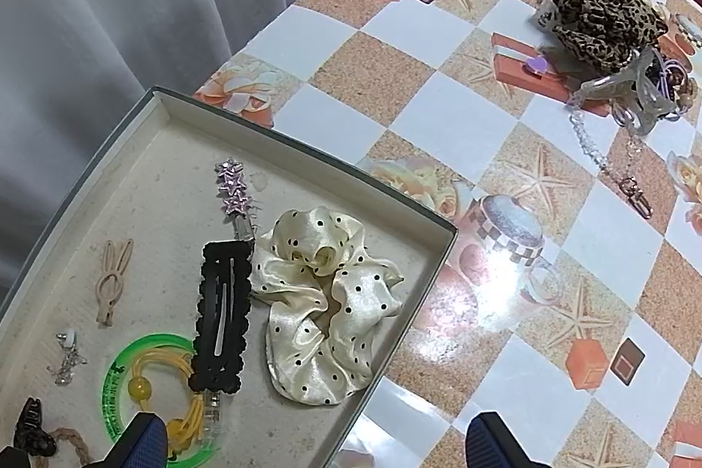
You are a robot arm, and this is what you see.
From the camera's view, relative to the cream polka-dot scrunchie, the shallow beige tray located at (150, 190) is on the left.
Vertical direction in the photo, the shallow beige tray located at (150, 190) to the cream polka-dot scrunchie: down.
